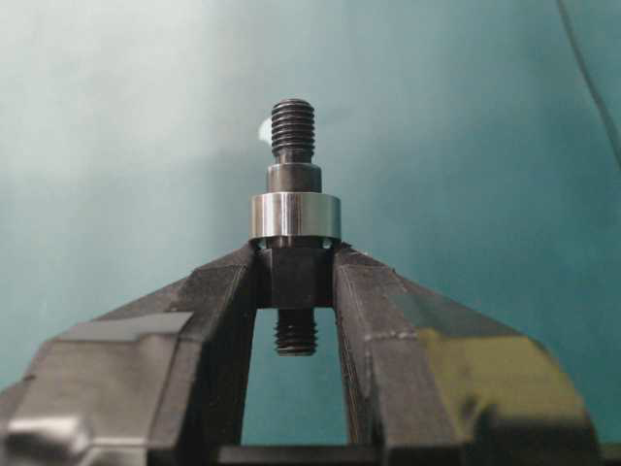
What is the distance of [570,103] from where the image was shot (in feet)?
0.86

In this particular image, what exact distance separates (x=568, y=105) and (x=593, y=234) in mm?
58

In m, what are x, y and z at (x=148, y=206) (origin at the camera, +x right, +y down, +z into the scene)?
(-0.065, -0.015, 0.262)

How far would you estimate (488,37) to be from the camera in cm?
28.0

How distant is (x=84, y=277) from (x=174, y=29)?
127 millimetres

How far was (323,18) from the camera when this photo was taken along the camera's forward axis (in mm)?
292

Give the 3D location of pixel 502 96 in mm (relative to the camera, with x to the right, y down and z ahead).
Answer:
(83, -61, 266)

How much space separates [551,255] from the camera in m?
0.24

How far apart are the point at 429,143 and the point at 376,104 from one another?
2.9 centimetres

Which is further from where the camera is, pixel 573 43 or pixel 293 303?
pixel 573 43

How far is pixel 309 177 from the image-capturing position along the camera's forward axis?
154 millimetres

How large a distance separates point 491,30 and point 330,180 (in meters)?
0.10

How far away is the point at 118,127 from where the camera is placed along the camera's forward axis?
11.01 inches

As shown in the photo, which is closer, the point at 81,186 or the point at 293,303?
the point at 293,303

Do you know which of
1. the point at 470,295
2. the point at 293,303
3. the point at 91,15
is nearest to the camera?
the point at 293,303

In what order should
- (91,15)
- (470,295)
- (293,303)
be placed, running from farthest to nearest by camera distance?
(91,15) > (470,295) > (293,303)

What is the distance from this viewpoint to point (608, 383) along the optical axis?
219 millimetres

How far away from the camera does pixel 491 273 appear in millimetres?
237

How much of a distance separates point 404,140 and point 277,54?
73 mm

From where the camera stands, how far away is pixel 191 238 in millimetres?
255

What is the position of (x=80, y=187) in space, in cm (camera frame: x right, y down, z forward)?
(-9.7, -2.3, 26.9)

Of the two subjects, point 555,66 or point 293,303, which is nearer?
point 293,303

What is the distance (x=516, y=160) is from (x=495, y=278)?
0.05 meters
